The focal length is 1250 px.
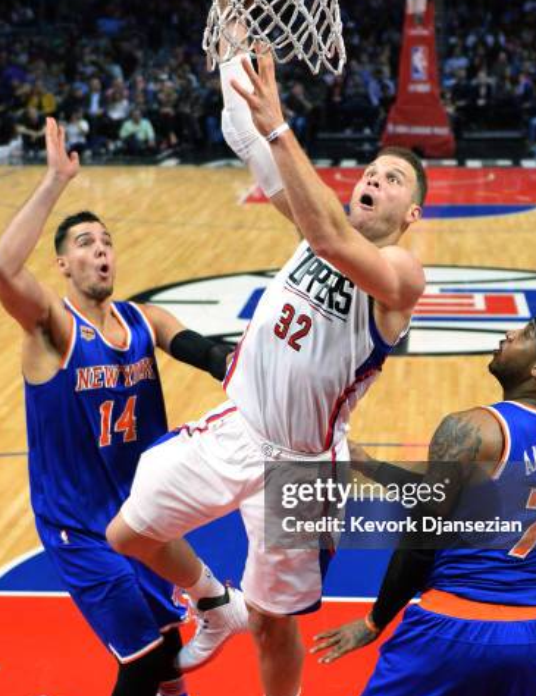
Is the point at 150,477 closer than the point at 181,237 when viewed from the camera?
Yes

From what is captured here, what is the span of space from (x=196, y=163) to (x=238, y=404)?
17.9 meters

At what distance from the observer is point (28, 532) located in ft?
20.9

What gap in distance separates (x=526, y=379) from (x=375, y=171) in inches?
32.3

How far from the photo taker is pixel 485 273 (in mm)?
12488

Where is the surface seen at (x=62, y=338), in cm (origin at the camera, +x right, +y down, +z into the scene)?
(-68, -3, 415)

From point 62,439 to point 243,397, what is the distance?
679mm

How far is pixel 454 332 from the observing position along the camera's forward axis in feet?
33.4

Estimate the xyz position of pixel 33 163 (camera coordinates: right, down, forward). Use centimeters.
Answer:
(-406, -319, 2169)

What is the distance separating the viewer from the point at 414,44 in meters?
20.3

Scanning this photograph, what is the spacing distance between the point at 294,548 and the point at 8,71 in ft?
72.2

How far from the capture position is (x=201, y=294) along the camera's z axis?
37.7ft

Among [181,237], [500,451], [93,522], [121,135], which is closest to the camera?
[500,451]

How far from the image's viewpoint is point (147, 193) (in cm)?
1796

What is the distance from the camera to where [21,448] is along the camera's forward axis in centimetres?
765

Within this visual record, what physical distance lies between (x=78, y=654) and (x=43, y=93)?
1826 centimetres

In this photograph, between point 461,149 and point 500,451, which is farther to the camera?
point 461,149

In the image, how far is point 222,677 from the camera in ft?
16.0

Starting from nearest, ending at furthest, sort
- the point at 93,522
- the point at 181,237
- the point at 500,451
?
the point at 500,451 → the point at 93,522 → the point at 181,237

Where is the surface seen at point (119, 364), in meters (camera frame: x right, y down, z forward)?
(-0.50, 0.06, 4.24)

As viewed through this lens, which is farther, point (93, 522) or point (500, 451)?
point (93, 522)

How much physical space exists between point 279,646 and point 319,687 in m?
0.95

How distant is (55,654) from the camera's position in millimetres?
5065
